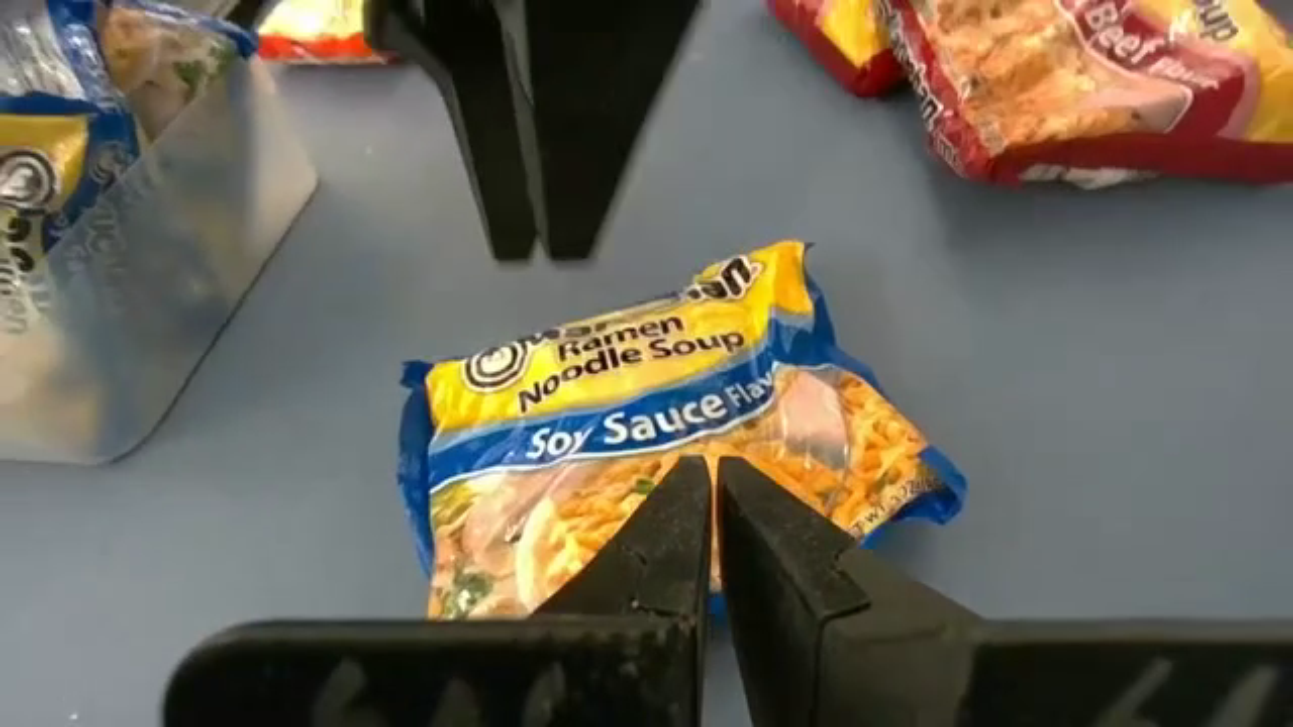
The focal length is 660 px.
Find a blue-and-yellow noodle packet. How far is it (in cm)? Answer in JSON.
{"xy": [554, 423], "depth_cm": 17.2}
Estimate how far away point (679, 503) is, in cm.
8.5
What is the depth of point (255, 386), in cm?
24.8
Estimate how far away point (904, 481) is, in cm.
14.8
